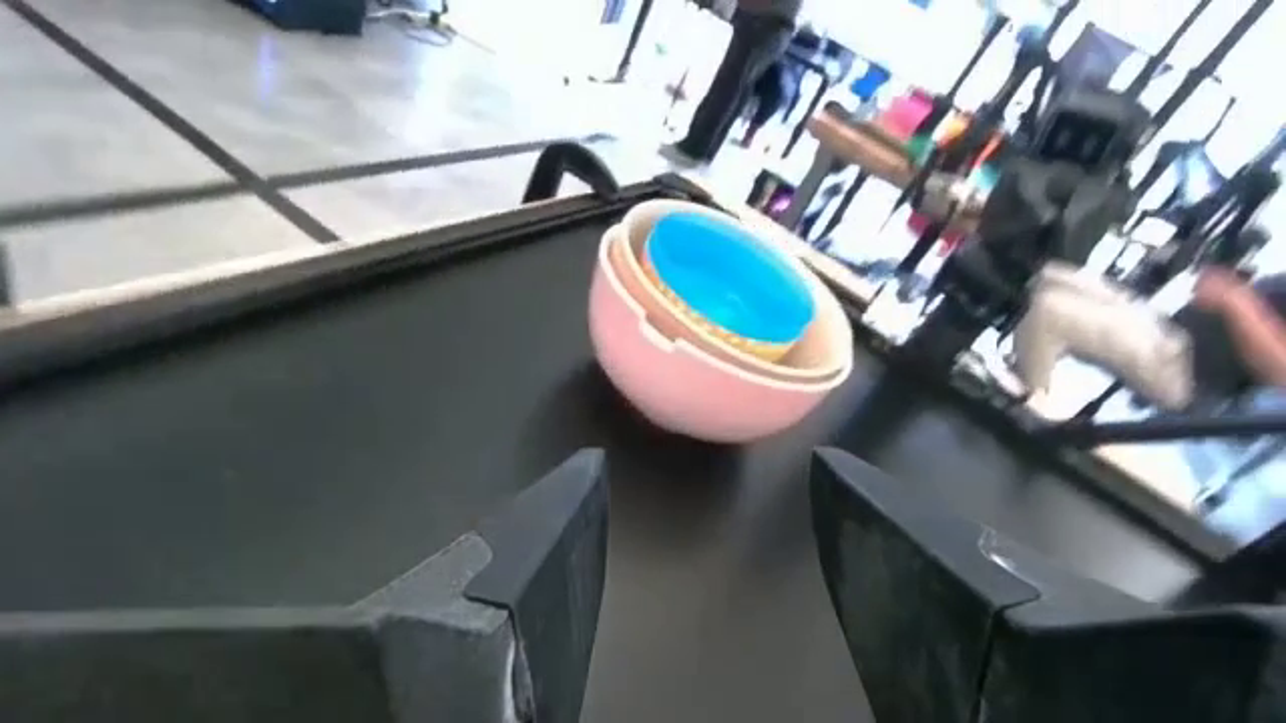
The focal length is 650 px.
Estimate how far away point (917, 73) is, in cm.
327.7
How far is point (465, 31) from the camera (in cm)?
432.8
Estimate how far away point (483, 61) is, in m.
4.136
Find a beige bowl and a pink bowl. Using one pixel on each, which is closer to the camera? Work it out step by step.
Beige bowl: pixel (828, 330), depth ~ 45.4 cm
Pink bowl: pixel (704, 398), depth ~ 38.7 cm
Depths: 38.7 < 45.4
Answer: pink bowl
